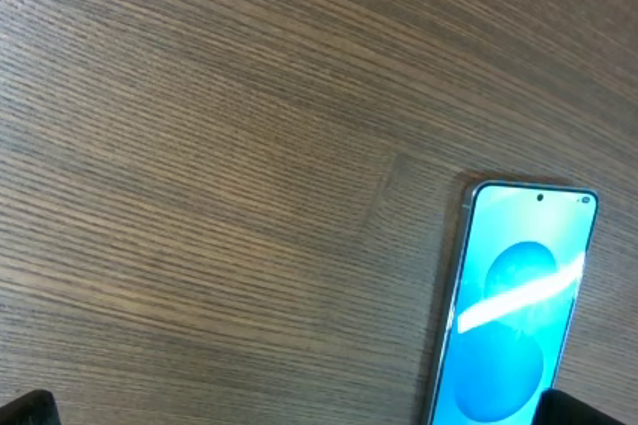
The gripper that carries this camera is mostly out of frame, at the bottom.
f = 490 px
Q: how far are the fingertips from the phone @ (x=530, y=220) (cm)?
17.1
